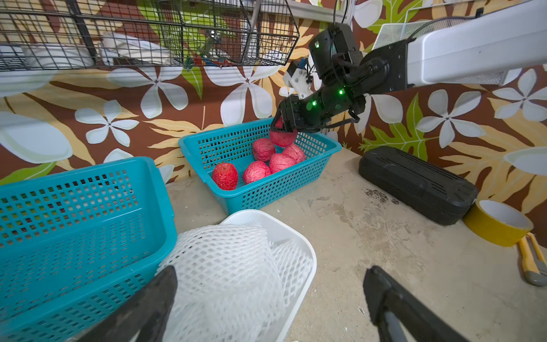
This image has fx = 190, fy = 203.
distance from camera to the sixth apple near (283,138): 50.8 centimetres
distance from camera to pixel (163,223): 26.5 centimetres
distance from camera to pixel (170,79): 43.3 centimetres
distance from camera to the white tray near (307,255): 27.0 centimetres
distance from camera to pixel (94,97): 36.9 centimetres
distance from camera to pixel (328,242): 38.5 centimetres
